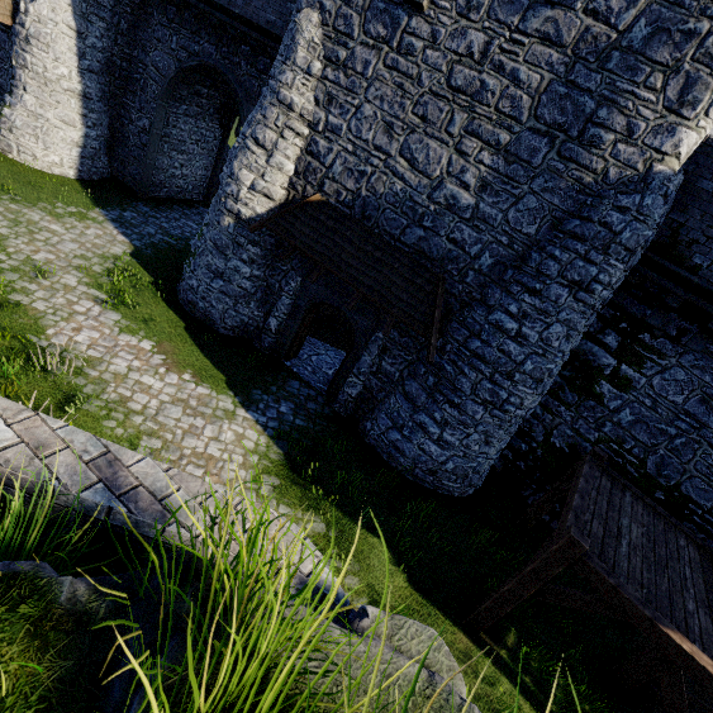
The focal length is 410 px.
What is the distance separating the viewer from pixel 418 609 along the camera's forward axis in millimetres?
8410

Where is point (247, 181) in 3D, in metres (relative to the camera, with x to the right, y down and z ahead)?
(-3.15, -5.07, 11.46)

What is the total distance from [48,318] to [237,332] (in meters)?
5.04

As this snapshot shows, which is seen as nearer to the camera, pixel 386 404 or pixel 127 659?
pixel 127 659

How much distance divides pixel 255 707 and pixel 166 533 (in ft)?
5.06

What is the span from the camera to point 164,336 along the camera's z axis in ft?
38.7

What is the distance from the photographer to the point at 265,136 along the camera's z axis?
1103 cm

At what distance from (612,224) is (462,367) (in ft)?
14.3

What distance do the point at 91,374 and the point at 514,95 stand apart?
11478 mm

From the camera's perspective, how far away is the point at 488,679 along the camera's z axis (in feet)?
25.7

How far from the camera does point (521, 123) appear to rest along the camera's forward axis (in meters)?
8.68

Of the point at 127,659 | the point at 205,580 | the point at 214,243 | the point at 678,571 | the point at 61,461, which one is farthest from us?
the point at 214,243

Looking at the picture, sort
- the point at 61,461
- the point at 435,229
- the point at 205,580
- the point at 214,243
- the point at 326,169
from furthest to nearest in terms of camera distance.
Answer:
the point at 214,243
the point at 326,169
the point at 435,229
the point at 61,461
the point at 205,580

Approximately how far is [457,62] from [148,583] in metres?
10.8

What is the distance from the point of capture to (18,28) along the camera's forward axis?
46.3 feet

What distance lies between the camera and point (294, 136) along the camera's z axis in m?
10.9

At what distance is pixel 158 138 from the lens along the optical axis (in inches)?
684

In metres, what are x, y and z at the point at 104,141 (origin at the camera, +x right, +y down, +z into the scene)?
(-11.43, -9.80, 17.82)

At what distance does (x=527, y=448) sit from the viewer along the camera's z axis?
41.0 feet

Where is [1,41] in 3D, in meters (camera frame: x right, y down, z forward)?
(-14.04, -12.51, 15.34)

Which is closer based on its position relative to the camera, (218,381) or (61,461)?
(61,461)

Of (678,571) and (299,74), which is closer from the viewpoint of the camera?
(678,571)

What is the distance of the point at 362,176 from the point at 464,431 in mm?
7146
